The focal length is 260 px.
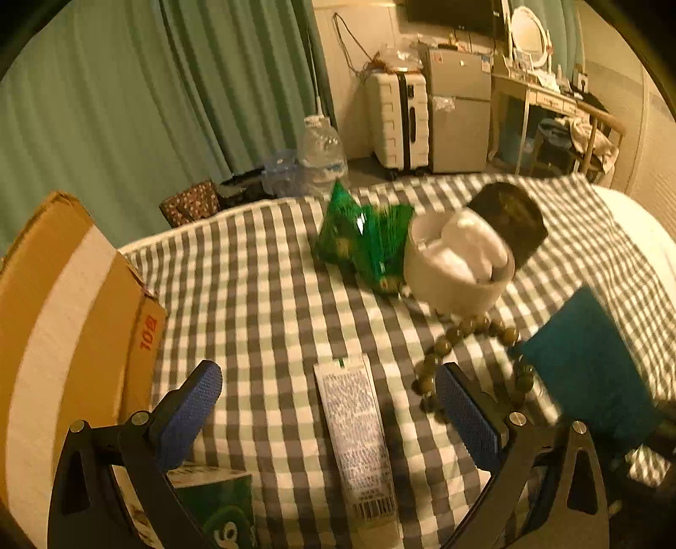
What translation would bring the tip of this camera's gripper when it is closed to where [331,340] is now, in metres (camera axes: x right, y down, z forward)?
(0.003, -0.002, 0.036)

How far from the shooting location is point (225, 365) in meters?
0.166

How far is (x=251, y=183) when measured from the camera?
166.4 cm

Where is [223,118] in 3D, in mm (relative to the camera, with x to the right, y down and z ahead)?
(-723, -1181, 1413)

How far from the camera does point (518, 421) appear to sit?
0.056 meters

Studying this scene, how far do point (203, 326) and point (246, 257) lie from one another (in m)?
0.072

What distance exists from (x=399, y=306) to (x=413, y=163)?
4.742 feet

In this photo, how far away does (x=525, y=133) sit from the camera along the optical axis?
1.010 metres

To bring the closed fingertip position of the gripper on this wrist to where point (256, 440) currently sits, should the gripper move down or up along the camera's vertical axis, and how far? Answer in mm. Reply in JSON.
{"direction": "down", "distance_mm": 56}

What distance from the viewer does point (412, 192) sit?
23.8 cm

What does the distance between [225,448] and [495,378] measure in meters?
0.174

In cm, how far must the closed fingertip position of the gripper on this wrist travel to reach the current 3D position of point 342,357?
2.9

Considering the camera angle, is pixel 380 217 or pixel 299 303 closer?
pixel 380 217

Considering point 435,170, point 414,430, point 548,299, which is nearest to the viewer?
point 414,430

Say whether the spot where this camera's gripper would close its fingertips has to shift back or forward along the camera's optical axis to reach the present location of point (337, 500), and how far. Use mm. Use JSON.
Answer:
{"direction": "back", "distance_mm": 24}

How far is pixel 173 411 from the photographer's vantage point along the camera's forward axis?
0.067 metres

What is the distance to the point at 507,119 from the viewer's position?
118.9cm

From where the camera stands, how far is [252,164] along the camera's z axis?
5.752ft

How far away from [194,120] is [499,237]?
1911 millimetres

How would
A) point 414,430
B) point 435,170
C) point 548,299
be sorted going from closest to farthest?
1. point 414,430
2. point 548,299
3. point 435,170

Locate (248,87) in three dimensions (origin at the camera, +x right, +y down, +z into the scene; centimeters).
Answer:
(-52.5, -133.6, 127.9)

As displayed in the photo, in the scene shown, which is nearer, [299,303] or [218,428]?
[218,428]

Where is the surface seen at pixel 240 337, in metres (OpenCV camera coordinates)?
(-0.063, 0.035, 0.178)

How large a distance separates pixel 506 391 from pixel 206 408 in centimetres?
16.3

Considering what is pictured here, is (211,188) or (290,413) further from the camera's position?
(211,188)

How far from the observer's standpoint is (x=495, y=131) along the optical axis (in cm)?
132.1
